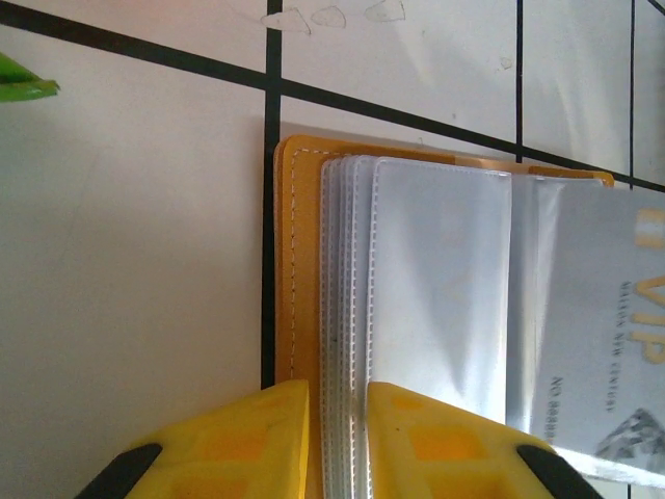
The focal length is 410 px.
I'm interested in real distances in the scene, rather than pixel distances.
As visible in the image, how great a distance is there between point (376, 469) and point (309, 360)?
0.029 m

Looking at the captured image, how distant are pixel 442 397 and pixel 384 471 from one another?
4.6 cm

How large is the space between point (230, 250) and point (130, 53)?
43 mm

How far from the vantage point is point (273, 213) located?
0.312 ft

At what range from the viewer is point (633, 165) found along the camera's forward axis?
8.15 inches

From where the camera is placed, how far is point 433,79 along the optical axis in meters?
0.125

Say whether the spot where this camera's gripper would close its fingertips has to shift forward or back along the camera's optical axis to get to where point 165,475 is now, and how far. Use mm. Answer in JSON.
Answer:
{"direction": "back", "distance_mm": 37}

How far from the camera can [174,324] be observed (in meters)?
0.083

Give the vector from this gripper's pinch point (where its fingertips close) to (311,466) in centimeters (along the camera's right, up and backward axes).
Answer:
(-0.6, -1.7, -0.3)

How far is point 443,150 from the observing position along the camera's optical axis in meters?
0.127

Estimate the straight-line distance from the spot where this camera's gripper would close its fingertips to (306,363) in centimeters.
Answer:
1.1

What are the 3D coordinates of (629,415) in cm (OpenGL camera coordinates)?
(8.7, -4.8, -11.9)

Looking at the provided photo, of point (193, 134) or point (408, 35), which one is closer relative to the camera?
point (193, 134)

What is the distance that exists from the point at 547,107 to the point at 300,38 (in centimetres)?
11.2

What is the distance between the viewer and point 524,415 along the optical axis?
12.9 cm

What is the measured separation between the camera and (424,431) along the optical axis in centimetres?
7.1

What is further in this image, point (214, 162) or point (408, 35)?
point (408, 35)

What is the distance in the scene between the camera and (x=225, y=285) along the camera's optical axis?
8.9cm

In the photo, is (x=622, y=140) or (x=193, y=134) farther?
(x=622, y=140)

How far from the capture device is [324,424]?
0.095m

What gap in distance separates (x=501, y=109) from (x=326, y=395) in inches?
4.51

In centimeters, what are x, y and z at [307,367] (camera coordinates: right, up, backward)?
(-0.6, -2.7, -9.6)

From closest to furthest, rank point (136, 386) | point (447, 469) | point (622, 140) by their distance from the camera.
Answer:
point (447, 469), point (136, 386), point (622, 140)

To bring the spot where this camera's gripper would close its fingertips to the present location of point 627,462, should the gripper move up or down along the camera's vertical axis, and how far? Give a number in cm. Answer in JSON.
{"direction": "down", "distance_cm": 2.8}

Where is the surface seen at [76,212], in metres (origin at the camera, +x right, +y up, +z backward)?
(-0.046, 0.007, -0.073)

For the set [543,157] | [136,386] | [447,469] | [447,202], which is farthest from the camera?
[543,157]

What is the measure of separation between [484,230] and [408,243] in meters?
0.029
